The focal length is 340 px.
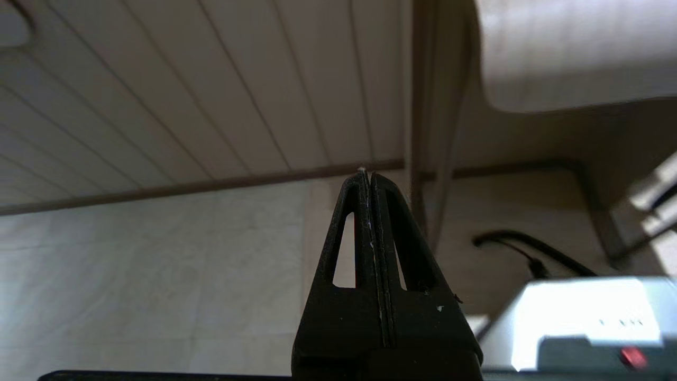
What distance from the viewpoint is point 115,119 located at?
0.90 m

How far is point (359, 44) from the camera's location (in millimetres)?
709

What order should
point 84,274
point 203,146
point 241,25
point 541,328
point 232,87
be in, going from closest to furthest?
point 541,328 → point 241,25 → point 232,87 → point 203,146 → point 84,274

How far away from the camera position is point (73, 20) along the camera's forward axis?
64.5 centimetres

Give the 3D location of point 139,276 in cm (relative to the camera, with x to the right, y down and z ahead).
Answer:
(-66.4, 27.7, 112.8)

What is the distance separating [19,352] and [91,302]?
24.7 centimetres

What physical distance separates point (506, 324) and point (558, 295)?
0.334 feet

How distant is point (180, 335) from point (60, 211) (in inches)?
30.56

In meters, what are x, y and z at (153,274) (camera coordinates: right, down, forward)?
(-0.616, 0.268, 1.121)

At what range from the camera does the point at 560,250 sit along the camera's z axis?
907mm

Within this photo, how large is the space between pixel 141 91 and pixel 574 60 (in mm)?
868

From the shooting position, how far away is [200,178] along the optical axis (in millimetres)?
1194

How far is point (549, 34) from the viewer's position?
239 millimetres

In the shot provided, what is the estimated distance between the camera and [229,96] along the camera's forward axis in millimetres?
837

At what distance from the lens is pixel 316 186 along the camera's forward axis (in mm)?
1155

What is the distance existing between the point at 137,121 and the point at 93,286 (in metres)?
0.63

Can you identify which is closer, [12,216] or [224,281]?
[224,281]

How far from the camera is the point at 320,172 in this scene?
117.6cm

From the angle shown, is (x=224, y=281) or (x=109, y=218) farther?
(x=109, y=218)

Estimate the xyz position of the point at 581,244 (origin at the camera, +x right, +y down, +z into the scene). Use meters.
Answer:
(0.633, 0.137, 0.908)

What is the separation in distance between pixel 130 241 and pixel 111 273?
11.9cm

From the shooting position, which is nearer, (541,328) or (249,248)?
(541,328)

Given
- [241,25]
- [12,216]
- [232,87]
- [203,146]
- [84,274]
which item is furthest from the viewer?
[12,216]
